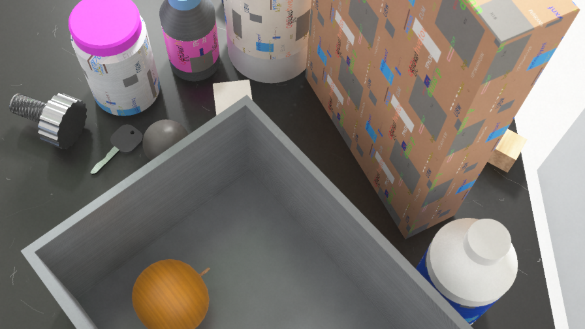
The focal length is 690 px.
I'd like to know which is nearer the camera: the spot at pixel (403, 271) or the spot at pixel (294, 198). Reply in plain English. The spot at pixel (403, 271), I think.
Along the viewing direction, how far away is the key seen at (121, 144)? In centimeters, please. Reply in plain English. Around 65 cm.
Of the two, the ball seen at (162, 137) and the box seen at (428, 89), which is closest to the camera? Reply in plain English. The box, I think.
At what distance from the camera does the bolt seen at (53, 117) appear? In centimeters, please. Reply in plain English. It's 61 cm away.
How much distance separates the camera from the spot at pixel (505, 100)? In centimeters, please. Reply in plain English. I'd estimate 44 cm.
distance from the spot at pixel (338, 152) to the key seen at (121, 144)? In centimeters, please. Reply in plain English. Best guess: 20 cm.
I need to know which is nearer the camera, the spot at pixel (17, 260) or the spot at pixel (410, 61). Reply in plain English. The spot at pixel (410, 61), I think.
